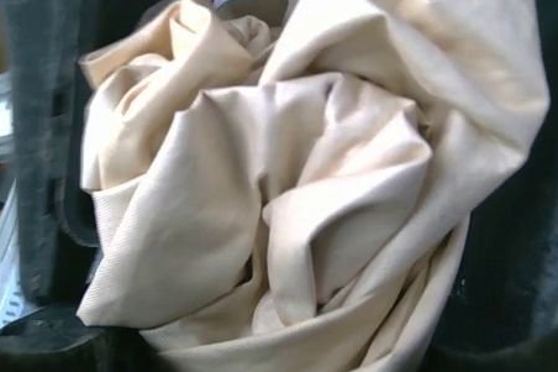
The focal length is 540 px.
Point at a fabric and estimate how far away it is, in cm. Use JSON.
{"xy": [315, 118], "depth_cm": 7.0}
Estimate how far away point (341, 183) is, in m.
0.066
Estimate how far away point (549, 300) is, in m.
0.079
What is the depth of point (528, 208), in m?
0.078
